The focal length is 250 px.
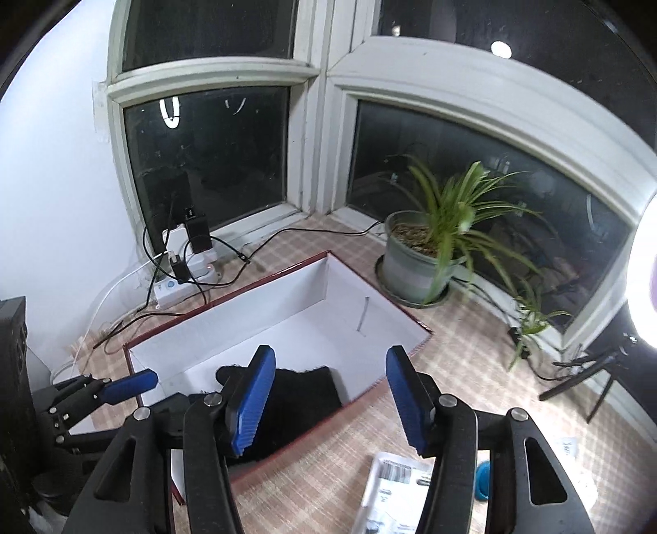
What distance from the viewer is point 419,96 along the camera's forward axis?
329 millimetres

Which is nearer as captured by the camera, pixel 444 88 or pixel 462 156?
pixel 444 88

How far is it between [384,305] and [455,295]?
0.24 meters

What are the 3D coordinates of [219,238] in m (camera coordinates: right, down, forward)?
(-0.237, -0.101, 0.504)

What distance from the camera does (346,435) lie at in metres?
0.27

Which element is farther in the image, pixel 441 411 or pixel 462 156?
pixel 462 156

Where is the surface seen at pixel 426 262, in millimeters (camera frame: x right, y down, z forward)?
(145, -33, 359)

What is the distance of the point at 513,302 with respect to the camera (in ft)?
1.43

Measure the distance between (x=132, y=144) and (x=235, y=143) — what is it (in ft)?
0.70

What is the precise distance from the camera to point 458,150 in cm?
38.3

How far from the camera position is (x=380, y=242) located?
568 mm

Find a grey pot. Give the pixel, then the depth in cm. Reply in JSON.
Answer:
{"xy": [415, 254], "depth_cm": 35.4}

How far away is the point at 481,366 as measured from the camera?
348mm

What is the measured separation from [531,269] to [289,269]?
17.09 inches

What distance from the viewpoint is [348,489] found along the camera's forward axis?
0.712 feet

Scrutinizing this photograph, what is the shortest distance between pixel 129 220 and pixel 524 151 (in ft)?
2.15

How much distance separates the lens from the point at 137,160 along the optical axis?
291 mm

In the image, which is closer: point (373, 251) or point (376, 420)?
point (376, 420)
